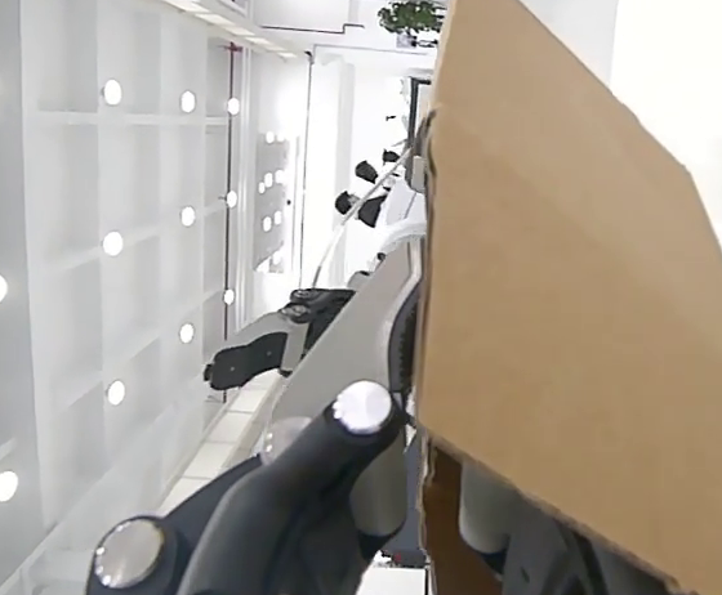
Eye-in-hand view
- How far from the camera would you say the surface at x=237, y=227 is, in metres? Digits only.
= 7.00
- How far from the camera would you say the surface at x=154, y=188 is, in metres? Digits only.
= 6.03
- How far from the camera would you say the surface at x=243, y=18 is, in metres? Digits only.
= 5.73
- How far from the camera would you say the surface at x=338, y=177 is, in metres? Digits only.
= 6.51
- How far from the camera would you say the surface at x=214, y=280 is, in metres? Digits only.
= 6.97
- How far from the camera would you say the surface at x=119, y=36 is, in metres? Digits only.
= 5.29
